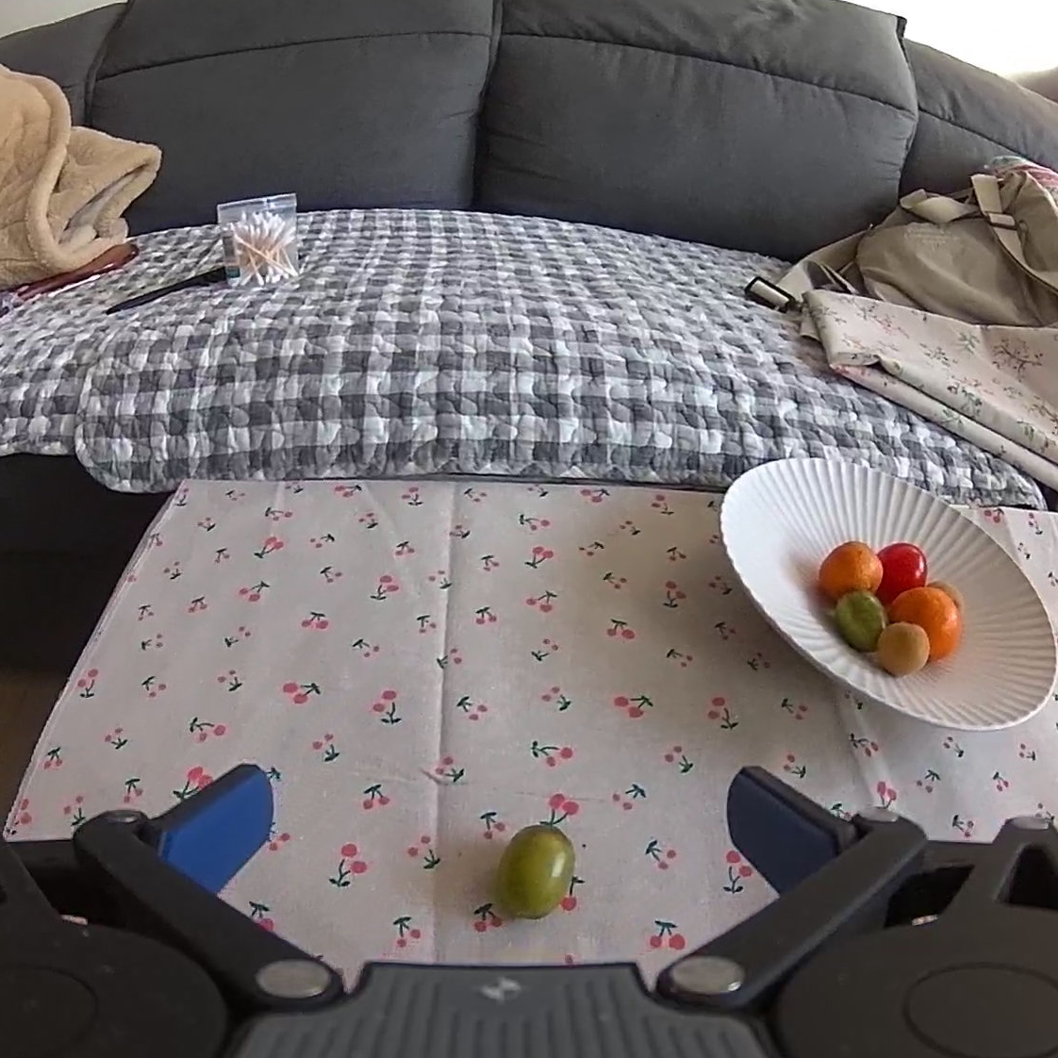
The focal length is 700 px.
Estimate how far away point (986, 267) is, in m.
0.60
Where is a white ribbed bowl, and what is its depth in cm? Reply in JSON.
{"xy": [783, 530], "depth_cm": 38.2}
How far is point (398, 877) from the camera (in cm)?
25.3
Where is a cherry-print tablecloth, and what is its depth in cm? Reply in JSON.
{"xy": [415, 652], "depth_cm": 33.8}
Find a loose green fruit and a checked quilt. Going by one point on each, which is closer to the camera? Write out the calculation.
Loose green fruit: at (535, 871), depth ~ 23.7 cm
Checked quilt: at (415, 370), depth ~ 44.2 cm
Compare the depths: 23.7 < 44.2
Closer: loose green fruit
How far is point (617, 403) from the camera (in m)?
0.44
